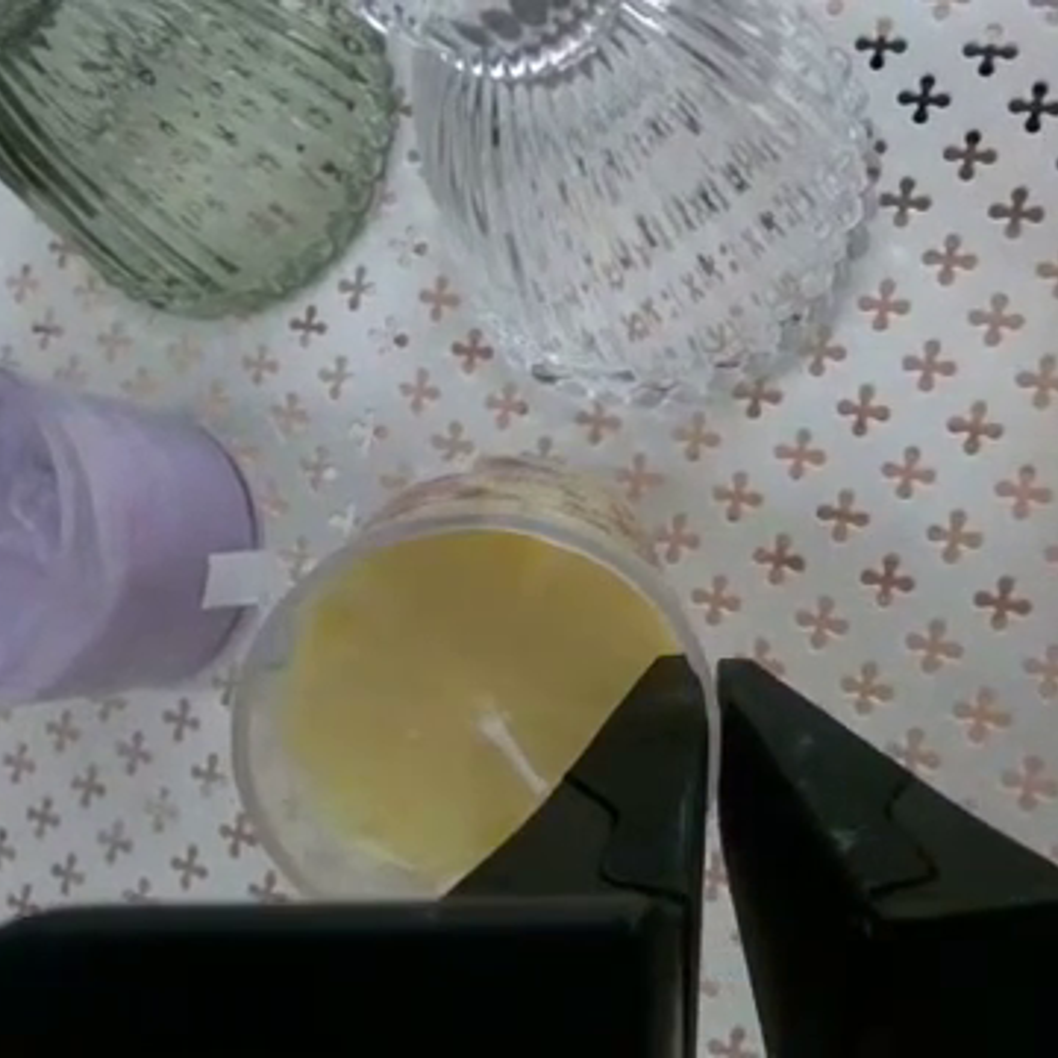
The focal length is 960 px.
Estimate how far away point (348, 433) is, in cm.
16.4
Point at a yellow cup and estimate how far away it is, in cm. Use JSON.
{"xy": [454, 692], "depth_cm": 11.4}
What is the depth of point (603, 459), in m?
0.15
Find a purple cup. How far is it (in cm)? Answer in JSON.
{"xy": [7, 545], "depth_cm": 13.9}
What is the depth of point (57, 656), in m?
0.13
